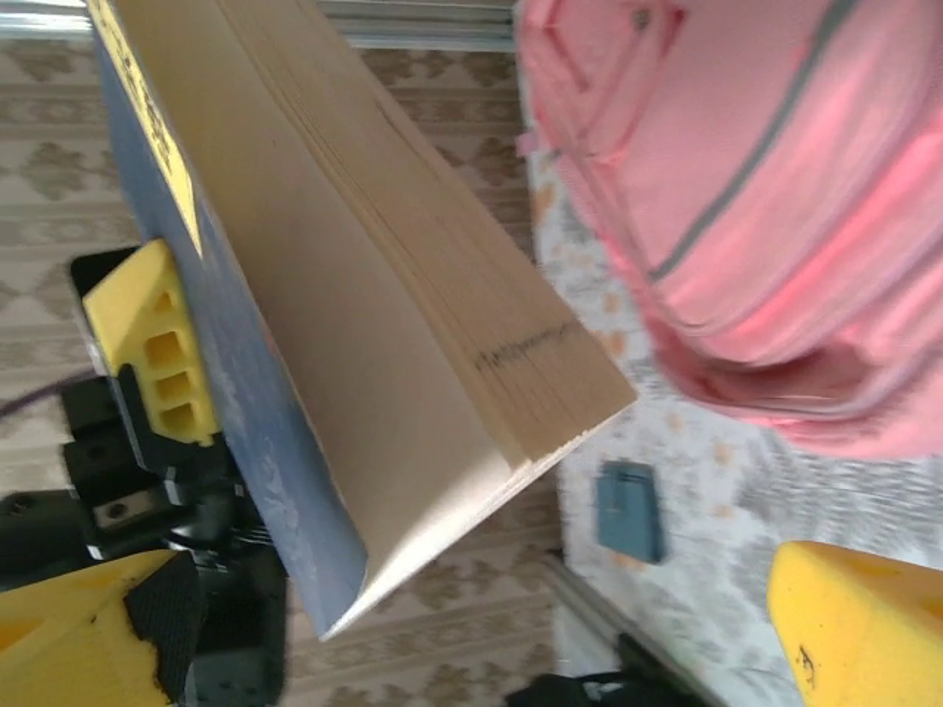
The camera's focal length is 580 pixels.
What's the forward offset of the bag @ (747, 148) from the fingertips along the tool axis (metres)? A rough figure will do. 0.21m
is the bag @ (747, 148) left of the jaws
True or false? False
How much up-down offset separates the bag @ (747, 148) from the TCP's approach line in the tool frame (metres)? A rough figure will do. Up 0.05m
